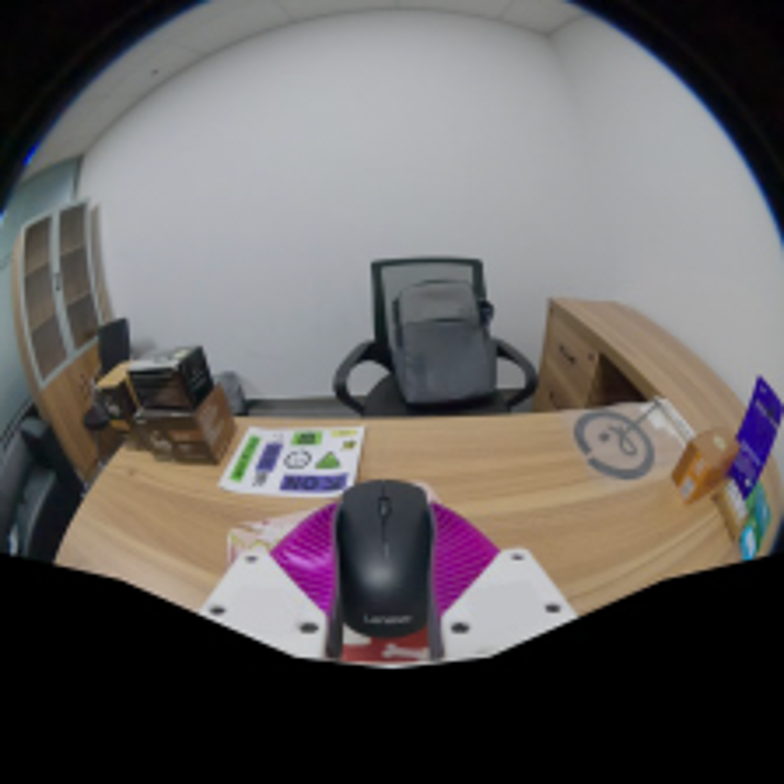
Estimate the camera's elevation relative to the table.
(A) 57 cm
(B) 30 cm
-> B
